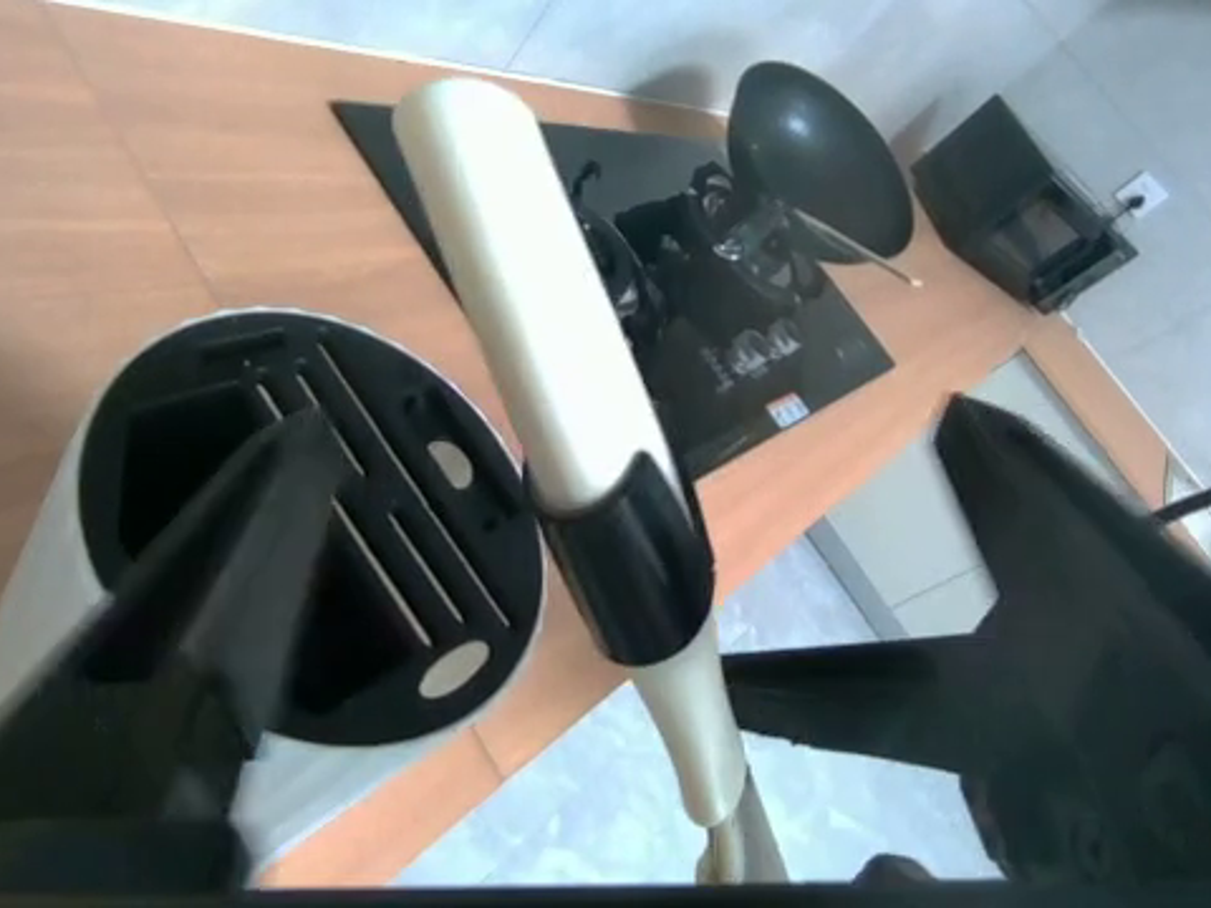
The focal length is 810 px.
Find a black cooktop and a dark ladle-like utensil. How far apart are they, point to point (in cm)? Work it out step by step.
Black cooktop: at (788, 379), depth: about 85.8 cm
Dark ladle-like utensil: at (811, 139), depth: about 101.8 cm
Difference in the image plane: about 32.7 cm
Depth difference = 101.8 - 85.8 = 16.0 cm
Straight-line distance = sqrt(difference in the image plane^2 + depth difference^2) = sqrt(32.7^2 + 16.0^2) = 36.4 cm
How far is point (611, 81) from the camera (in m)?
0.960
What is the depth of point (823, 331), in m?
0.979
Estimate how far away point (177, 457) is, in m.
0.211
